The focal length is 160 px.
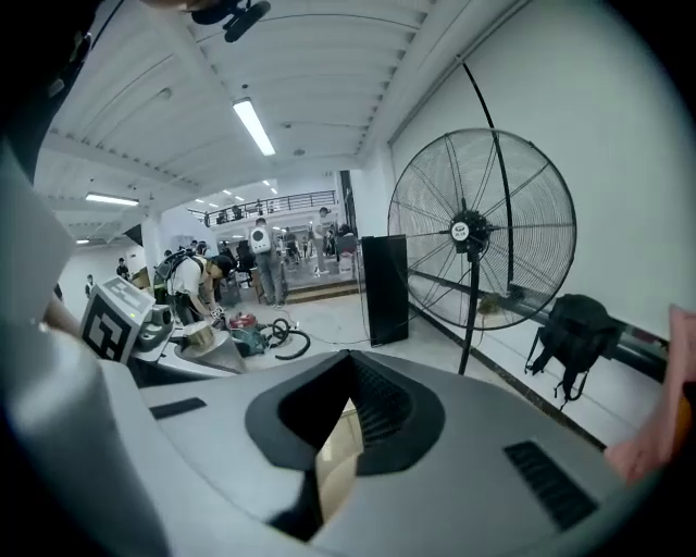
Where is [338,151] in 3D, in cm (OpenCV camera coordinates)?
(-30.1, -251.9, 302.0)

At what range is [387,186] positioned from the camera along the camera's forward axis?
8.067ft

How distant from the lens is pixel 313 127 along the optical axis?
81.91 inches

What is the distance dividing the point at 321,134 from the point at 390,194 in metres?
1.591

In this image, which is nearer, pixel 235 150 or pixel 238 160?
pixel 235 150

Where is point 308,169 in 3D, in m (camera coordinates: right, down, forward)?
(-0.968, -2.217, 3.176)

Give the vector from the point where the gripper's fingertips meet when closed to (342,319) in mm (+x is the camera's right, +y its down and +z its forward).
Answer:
(-148, 619, 2159)

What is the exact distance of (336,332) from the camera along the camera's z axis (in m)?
1.954

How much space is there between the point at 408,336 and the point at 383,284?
702mm

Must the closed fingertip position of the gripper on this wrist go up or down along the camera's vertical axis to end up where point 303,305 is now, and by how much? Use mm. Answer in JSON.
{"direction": "down", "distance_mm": 562}

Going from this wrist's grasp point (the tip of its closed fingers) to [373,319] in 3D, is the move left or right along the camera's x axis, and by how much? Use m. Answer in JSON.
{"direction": "right", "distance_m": 0.201}

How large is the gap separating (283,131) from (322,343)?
10.154 feet

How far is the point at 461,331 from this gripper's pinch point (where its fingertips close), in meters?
1.667

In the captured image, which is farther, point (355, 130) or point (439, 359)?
point (355, 130)

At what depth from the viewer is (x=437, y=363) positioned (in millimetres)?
1218

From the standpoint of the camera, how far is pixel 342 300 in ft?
9.594

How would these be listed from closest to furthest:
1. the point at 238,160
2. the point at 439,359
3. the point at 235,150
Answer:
the point at 439,359
the point at 235,150
the point at 238,160

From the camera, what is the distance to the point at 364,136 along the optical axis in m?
2.532

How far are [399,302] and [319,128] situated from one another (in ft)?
9.312

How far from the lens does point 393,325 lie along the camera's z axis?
1.563 metres

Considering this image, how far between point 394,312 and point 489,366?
96.3cm

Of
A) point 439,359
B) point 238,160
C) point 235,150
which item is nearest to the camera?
point 439,359

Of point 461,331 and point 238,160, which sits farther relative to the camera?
point 238,160

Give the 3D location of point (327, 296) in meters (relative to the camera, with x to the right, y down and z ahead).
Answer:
(-0.488, 0.483, 3.159)

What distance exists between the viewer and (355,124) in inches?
84.68

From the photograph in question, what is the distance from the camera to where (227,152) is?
207.5 centimetres

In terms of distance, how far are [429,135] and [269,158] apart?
2.895m
